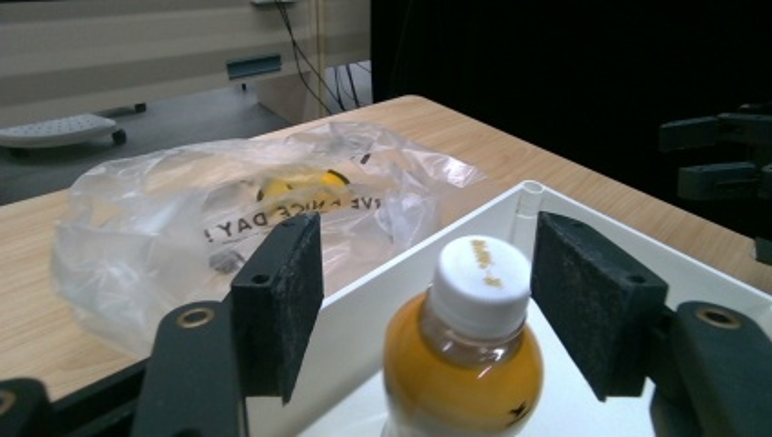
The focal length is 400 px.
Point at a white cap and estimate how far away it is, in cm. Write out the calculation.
Location: (481, 286)
Endpoints: (468, 335), (496, 238)
Span in the image = √((496 - 468)² + (335 - 238)²) = 101 px
True span ≈ 3.1 cm
Distance from the camera = focal length · true span / span in the image = 400 · 3.1 / 101 = 12.3 cm
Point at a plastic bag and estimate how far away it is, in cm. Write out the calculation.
Location: (175, 212)
Endpoints: (55, 282), (438, 154)
Span in the image = √((438 - 55)² + (282 - 154)²) = 404 px
True span ≈ 29.1 cm
Distance from the camera = focal length · true span / span in the image = 400 · 29.1 / 404 = 28.8 cm
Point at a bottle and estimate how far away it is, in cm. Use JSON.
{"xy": [461, 354], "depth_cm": 12.5}
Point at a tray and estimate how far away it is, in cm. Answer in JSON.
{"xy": [335, 406], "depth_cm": 24.9}
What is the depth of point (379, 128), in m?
0.384
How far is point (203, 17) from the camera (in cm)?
128.3
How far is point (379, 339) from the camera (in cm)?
26.2
